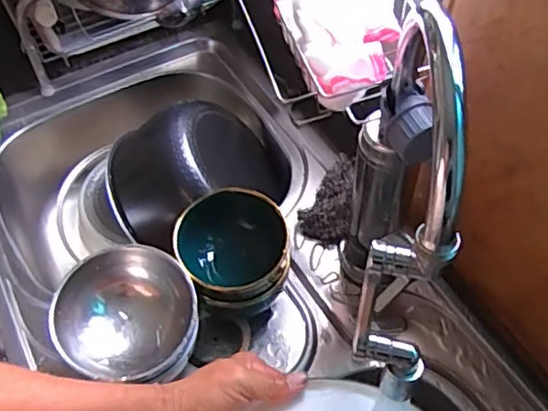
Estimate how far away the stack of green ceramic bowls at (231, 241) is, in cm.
57.6
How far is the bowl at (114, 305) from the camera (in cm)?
52.7
